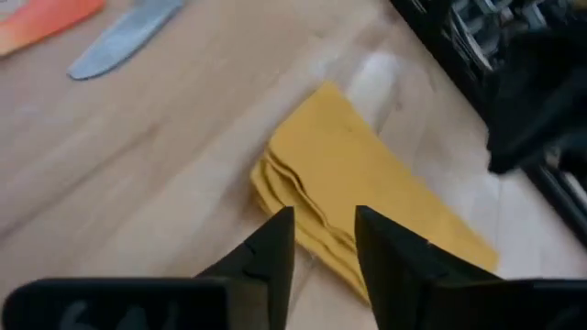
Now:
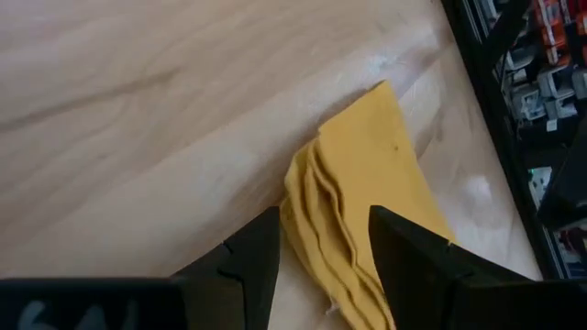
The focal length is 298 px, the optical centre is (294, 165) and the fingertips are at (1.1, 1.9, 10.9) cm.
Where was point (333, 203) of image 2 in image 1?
[294, 185]
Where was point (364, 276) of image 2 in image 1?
[337, 231]
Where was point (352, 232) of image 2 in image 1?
[318, 203]
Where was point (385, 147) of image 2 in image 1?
[339, 131]
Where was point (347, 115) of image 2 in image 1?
[297, 115]
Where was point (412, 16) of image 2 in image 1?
[349, 11]
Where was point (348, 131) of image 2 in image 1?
[301, 127]
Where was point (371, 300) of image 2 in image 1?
[347, 249]
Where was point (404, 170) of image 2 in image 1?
[362, 144]
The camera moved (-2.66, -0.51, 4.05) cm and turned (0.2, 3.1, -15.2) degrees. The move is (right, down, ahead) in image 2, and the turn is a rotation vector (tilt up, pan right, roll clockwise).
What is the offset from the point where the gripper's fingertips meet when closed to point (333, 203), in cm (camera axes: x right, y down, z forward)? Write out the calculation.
In image 1: (294, 185)
Lens distortion: small
Without the rotation = (294, 185) rotated by (-0.2, -3.1, 15.2) degrees = (273, 183)
Disparity in x = 273 − 333 = -60 px
Pixels from centre = 273 − 294 = -21 px
Depth = (focal length × move right − pixels from centre × move ahead) / disparity = (298 × (-2.66) − (-21) × 4.05) / (-60) = (-792.68 − (-85.05)) / (-60) = -707.63 / (-60) = 11.8 cm
Right of the camera = (x − centre x) × depth / focal length = (333 − 294) × 11.8 / 298 = 1.5 cm
Down from the camera = (y − centre y) × depth / focal length = (203 − 165) × 11.8 / 298 = 1.5 cm
Offset = (right, down, depth) − fingertips = (1.5, 1.5, 11.8) − (1.1, 1.9, 10.9) = (0.4, -0.4, 0.9) cm
If I closed now, would that point be between the fingertips? maybe
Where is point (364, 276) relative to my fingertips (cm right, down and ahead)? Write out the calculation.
In image 1: (337, 231)
Lens distortion: small
Without the rotation = (337, 231) rotated by (-0.2, -3.1, 15.2) degrees = (302, 239)
Disparity in x = 302 − 364 = -62 px
Pixels from centre = 302 − 294 = 8 px
Depth = (focal length × move right − pixels from centre × move ahead) / disparity = (298 × (-2.66) − 8 × 4.05) / (-62) = (-792.68 − 32.4) / (-62) = -825.08 / (-62) = 13.3 cm
Right of the camera = (x − centre x) × depth / focal length = (364 − 294) × 13.3 / 298 = 3.1 cm
Down from the camera = (y − centre y) × depth / focal length = (276 − 165) × 13.3 / 298 = 5.0 cm
Offset = (right, down, depth) − fingertips = (3.1, 5.0, 13.3) − (1.1, 1.9, 10.9) = (2.0, 3.1, 2.4) cm
If I closed now, would that point be between the fingertips? no
